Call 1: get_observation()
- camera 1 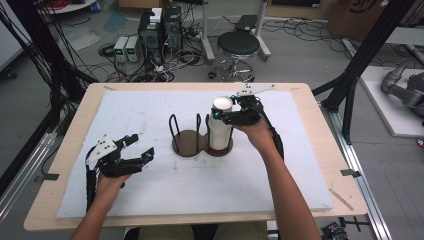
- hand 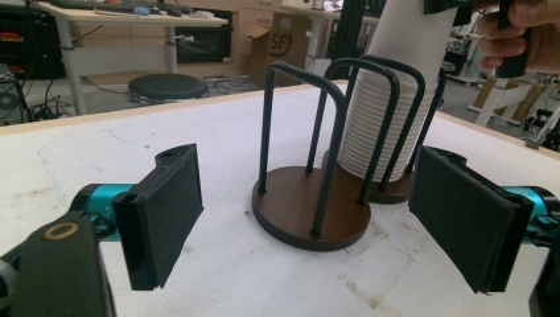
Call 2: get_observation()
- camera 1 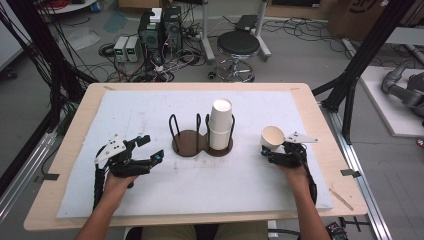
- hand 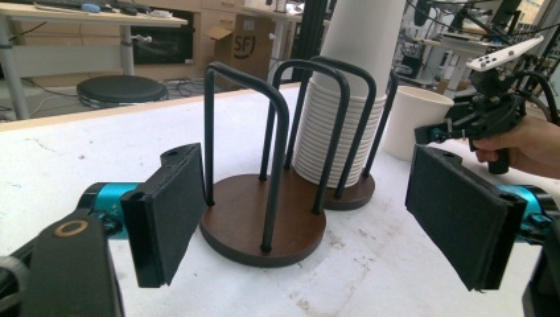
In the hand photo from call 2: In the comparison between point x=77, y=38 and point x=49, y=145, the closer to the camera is point x=49, y=145.
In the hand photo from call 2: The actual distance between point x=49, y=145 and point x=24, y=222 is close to 12.1 cm.
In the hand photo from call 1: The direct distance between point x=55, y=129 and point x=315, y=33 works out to 232.0 cm.
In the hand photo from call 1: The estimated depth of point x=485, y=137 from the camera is 50.7 cm.
